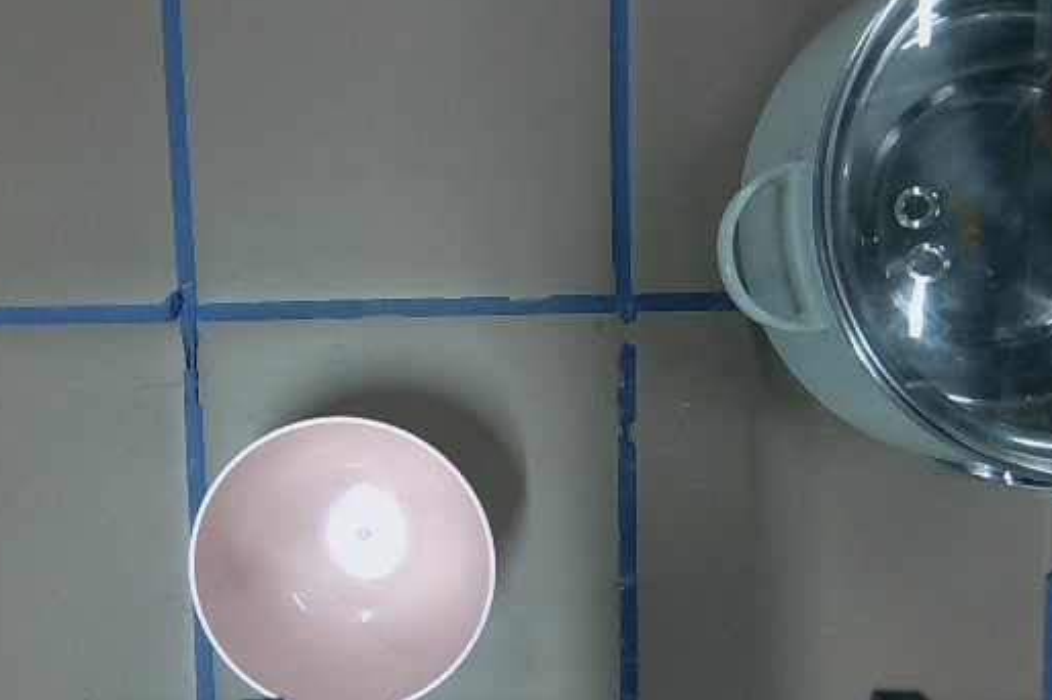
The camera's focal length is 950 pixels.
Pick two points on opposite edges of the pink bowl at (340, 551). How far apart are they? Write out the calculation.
Real span ≈ 14.9 cm
Edges: (191, 566), (494, 566)
Apparent span = 494 − 191 = 303 px
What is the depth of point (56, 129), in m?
0.511
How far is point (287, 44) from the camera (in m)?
0.507
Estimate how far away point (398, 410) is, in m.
0.524
